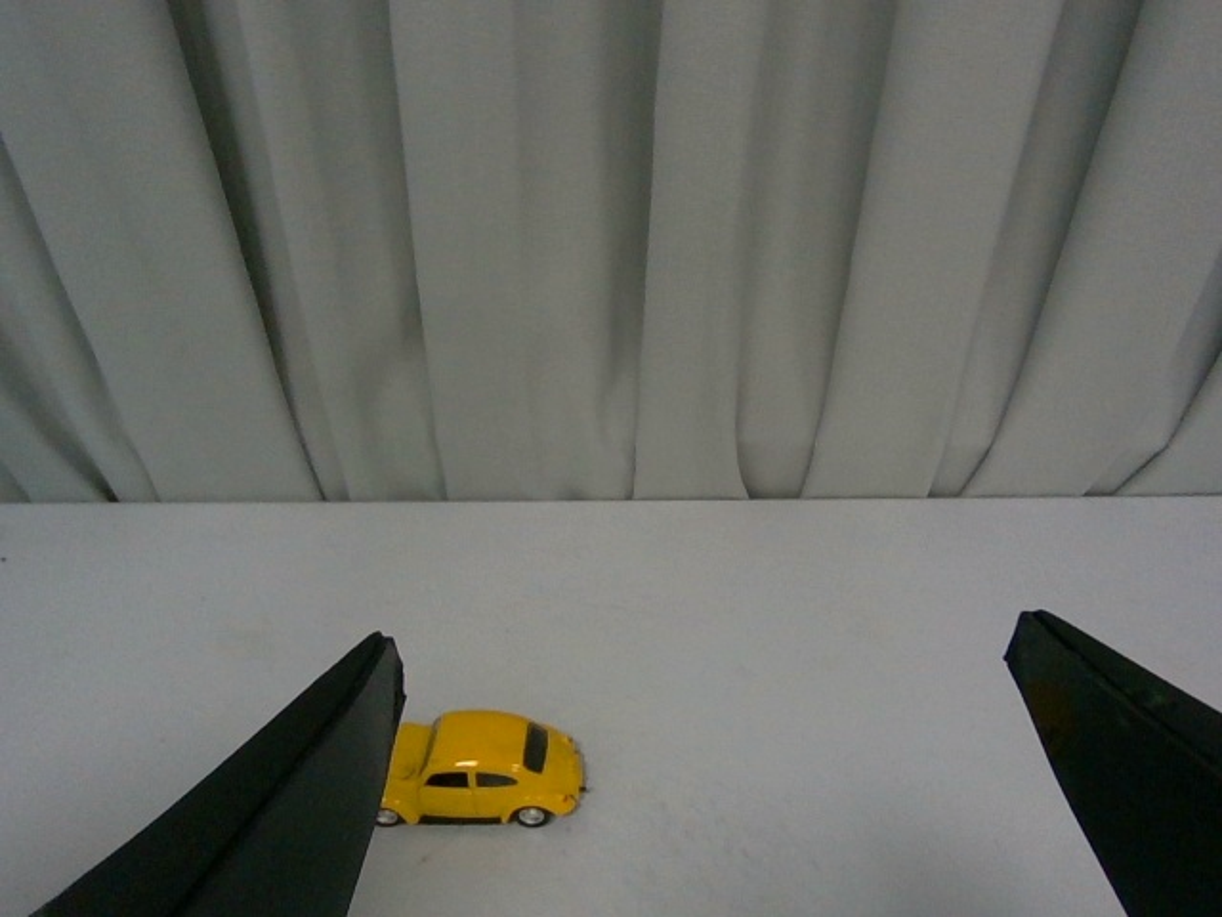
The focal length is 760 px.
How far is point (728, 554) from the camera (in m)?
0.51
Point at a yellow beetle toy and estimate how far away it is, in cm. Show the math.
Location: (478, 768)
Edge pixels: (481, 711), (481, 820)
Apparent size = 820 - 711 = 109 px
Physical size ≈ 4.7 cm
Distance from the camera = focal length × physical size / apparent size = 760 × 4.7 / 109 = 32.8 cm
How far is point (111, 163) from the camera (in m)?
0.41
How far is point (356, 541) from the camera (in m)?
0.53
